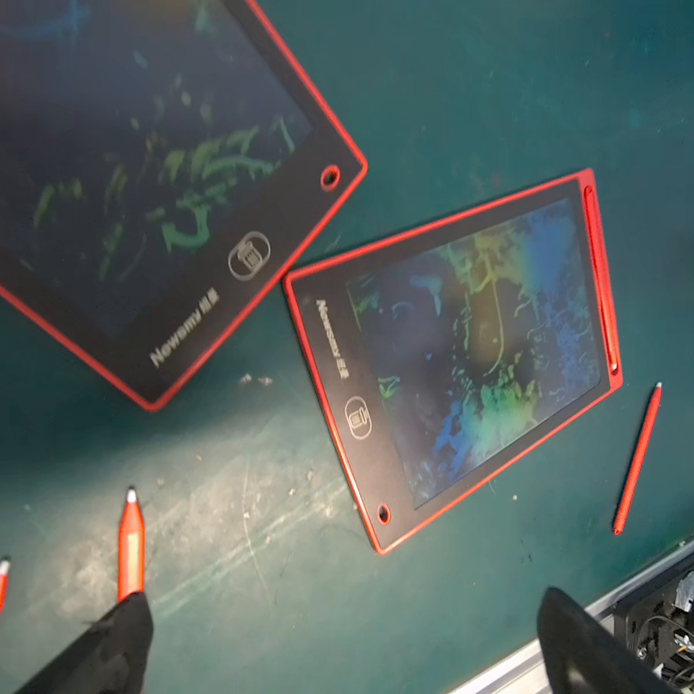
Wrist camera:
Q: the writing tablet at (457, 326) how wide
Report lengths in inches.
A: Looks like 5.7 in.
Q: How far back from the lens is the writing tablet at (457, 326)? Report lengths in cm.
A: The depth is 21.8 cm.
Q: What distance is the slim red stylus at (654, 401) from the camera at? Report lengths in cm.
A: That's 30.2 cm.
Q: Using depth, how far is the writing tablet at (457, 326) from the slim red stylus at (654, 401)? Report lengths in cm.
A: That's roughly 20.2 cm.
